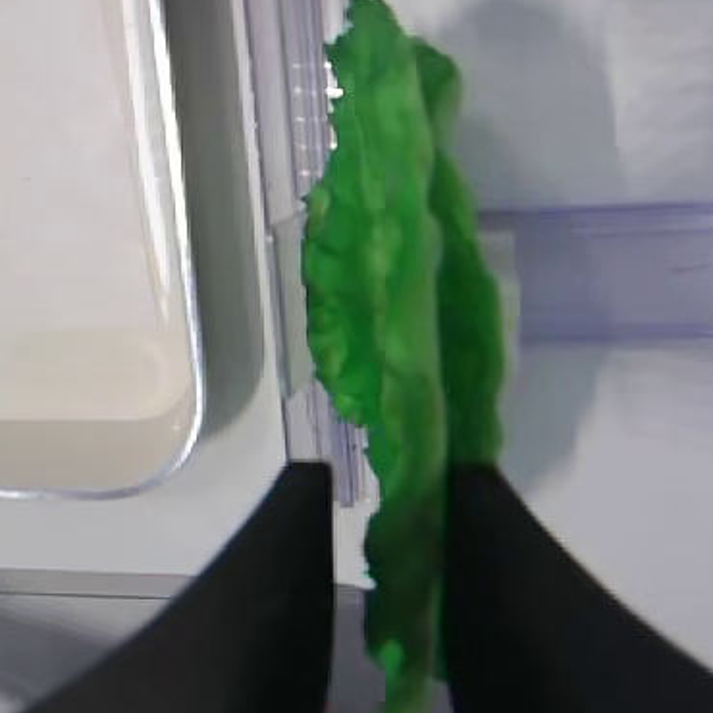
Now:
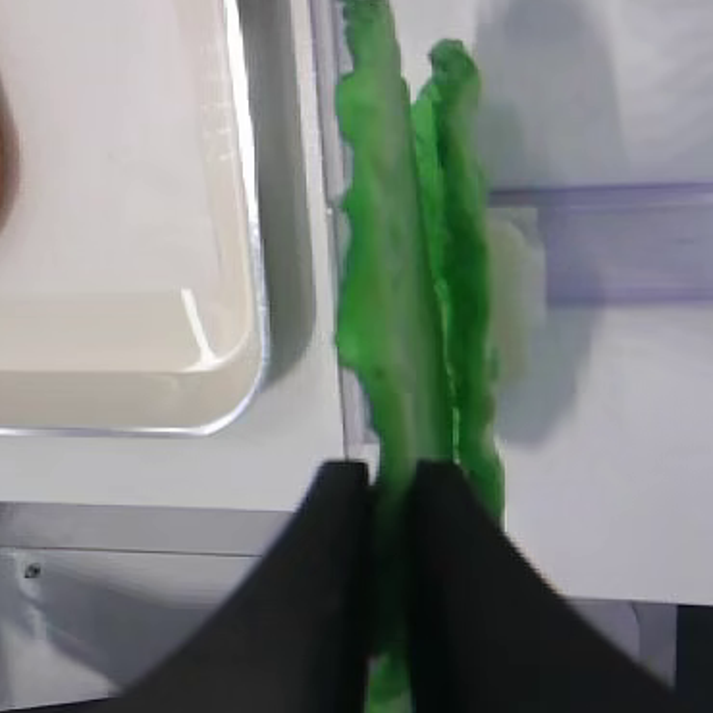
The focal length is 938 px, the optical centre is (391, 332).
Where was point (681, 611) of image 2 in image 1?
hidden
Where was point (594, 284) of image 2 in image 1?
[581, 319]
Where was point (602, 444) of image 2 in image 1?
[592, 500]
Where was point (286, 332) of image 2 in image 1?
[228, 374]
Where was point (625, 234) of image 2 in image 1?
[615, 262]
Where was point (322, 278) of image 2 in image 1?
[272, 314]
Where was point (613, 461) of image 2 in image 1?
[605, 520]
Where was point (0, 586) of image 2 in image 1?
out of view
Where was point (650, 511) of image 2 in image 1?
[648, 576]
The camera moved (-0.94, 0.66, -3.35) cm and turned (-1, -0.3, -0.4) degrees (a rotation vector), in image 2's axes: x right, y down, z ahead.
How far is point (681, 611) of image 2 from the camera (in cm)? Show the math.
Match in image 1: hidden, so can't triangulate
Estimated depth: about 56.6 cm
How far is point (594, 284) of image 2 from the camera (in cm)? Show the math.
Match in image 1: (581, 319)
Lens distortion: small
Without the rotation = (581, 319) rotated by (1, 0.3, 0.4) degrees = (586, 304)
Shift in y = 304 - 284 = 20 px
Pixels from centre = 304 - 332 = -28 px
Depth = (focal length * move down - pixels from centre * move ahead) / shift = (938 * 0.66 - (-28) * (-3.35)) / 20 = (619.08 - 93.8) / 20 = 525.28 / 20 = 26.3 cm
